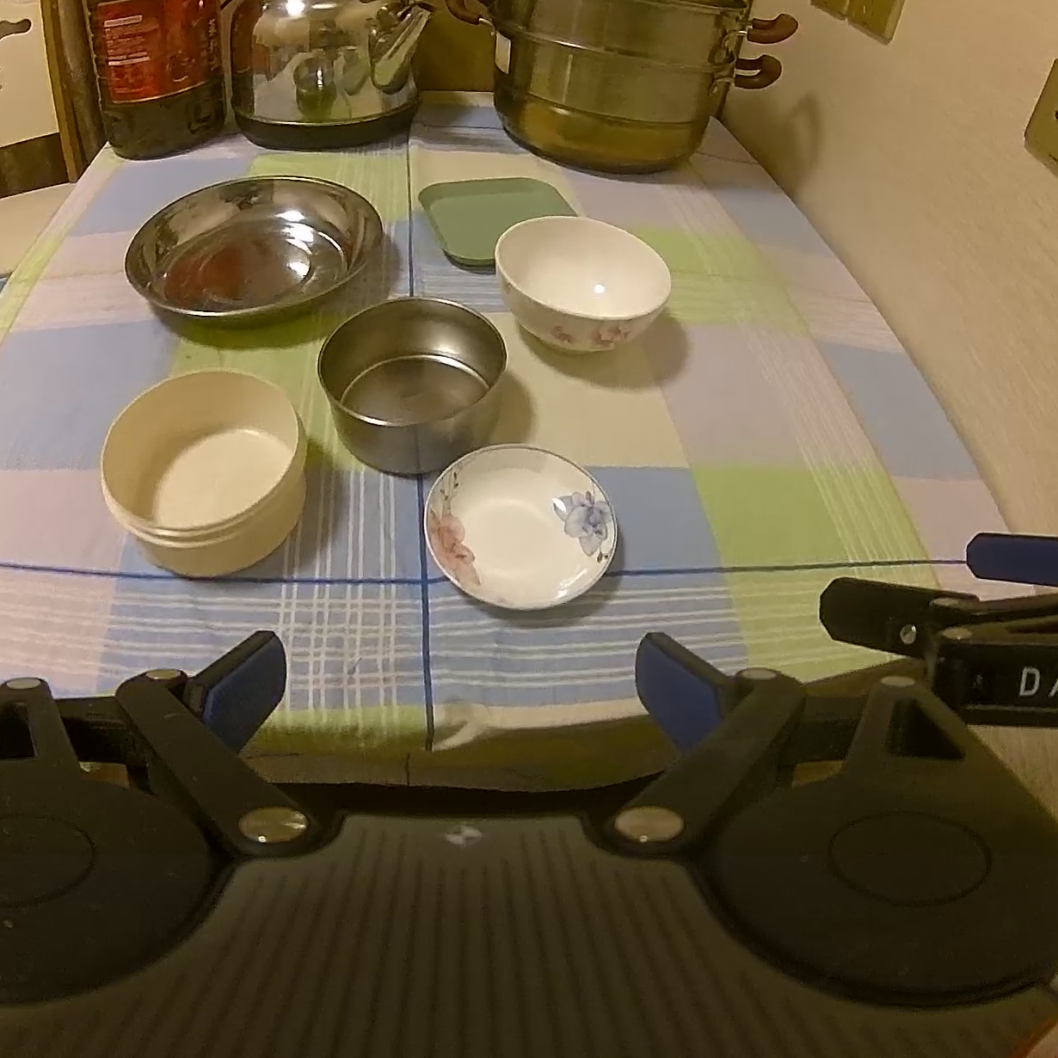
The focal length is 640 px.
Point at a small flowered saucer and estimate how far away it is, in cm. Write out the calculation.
Pixel: (520, 525)
Edges: (424, 528), (618, 528)
Size in pixels = 618 - 424 = 194 px
Real size ≈ 10.6 cm
Depth = focal length * real size / size in pixels = 640 * 10.6 / 194 = 35.0 cm
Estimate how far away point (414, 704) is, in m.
0.304
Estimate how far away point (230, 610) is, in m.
0.324
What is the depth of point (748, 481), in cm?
39.7
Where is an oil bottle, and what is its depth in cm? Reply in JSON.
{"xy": [156, 45], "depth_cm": 51.2}
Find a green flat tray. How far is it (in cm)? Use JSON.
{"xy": [491, 213], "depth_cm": 56.5}
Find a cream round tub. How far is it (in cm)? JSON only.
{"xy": [206, 473], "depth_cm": 37.3}
